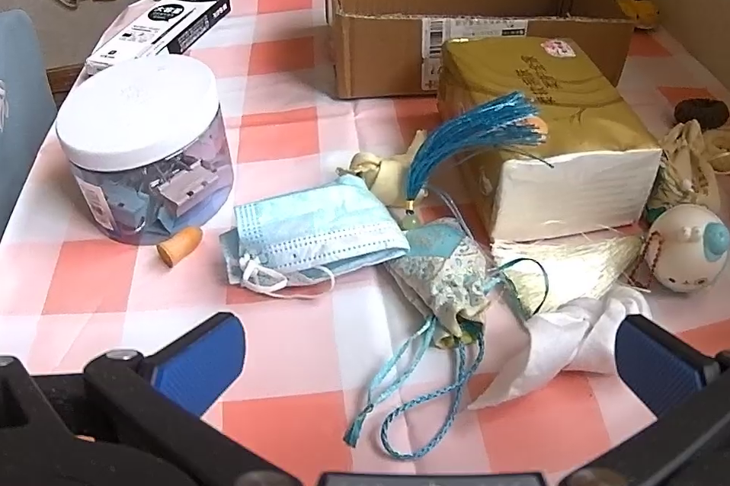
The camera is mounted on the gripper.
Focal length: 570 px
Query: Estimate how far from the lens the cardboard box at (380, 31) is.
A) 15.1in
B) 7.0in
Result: A)
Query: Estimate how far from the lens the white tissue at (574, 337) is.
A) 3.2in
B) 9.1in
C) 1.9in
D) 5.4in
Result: B)
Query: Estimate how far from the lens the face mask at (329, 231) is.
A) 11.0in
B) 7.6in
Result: A)
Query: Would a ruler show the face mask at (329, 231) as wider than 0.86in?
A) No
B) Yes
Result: B)
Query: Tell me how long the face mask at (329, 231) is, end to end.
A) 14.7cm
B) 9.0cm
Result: B)
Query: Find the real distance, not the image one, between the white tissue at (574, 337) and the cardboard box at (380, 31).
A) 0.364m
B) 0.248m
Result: B)
